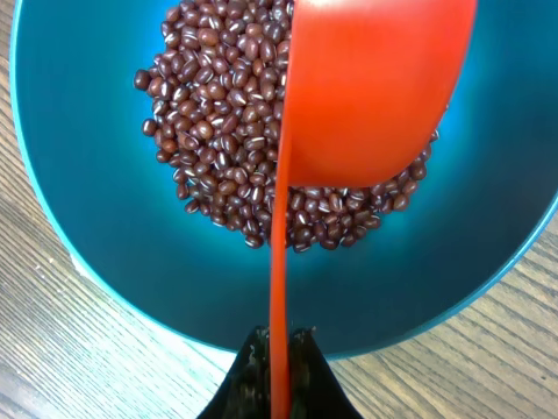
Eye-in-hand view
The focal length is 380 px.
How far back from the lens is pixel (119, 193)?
15 cm
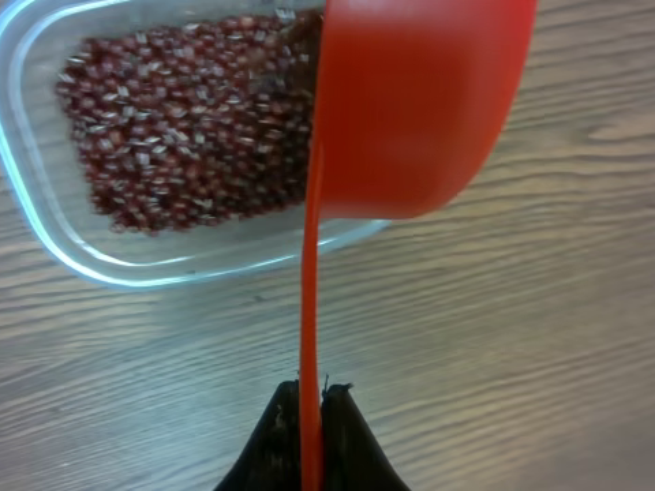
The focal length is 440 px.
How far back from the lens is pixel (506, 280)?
30 cm
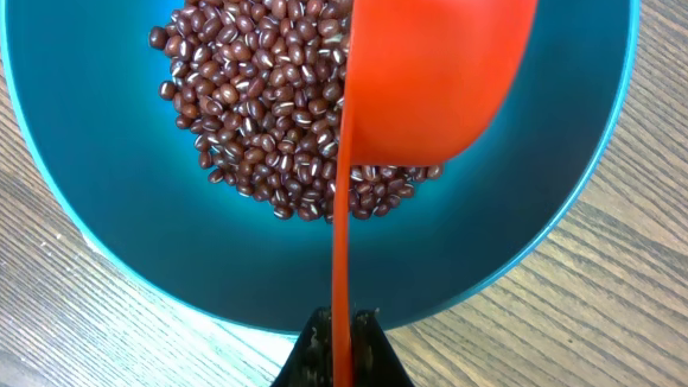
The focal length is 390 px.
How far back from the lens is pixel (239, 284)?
12 cm
